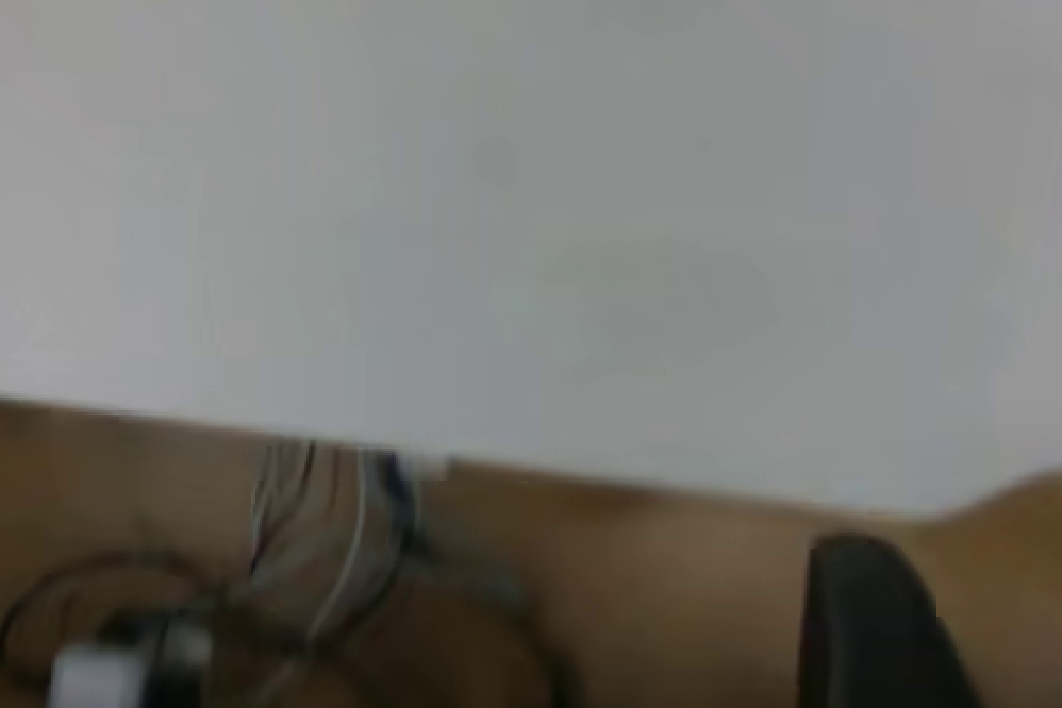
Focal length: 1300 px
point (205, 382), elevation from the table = 0.0 cm
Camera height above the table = 44.6 cm
